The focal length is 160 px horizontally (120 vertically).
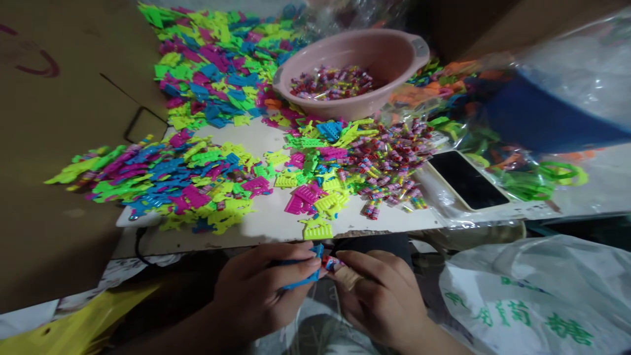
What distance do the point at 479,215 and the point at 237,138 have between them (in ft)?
2.028

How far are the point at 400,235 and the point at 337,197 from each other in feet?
0.633

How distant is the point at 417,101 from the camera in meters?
0.452

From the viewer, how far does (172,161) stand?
297mm

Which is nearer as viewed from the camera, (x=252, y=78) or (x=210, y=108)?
(x=210, y=108)

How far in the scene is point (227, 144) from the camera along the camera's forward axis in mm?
437

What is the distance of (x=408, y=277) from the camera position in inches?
5.00

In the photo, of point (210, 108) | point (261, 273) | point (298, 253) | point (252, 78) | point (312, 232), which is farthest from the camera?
point (252, 78)

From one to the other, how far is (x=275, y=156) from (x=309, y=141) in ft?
0.344

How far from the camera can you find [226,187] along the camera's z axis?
13.23 inches

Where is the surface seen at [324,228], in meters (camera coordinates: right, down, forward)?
(0.028, 0.132, 0.308)

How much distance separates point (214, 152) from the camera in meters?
0.333

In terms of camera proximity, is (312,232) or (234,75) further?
(234,75)

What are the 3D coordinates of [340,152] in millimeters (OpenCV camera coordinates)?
(67, -77, 350)

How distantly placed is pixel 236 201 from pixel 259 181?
7.6 cm

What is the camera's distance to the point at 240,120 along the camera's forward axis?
49.3 centimetres

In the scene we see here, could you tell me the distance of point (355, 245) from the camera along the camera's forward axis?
394 mm

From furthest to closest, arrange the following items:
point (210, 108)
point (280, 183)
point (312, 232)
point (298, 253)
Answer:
point (210, 108), point (280, 183), point (312, 232), point (298, 253)

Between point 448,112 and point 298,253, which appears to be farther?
point 448,112

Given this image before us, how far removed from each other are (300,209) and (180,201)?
0.722 feet

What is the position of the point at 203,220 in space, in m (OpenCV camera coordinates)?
(-0.226, 0.119, 0.328)

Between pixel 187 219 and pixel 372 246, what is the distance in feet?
1.369

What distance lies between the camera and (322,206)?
329mm
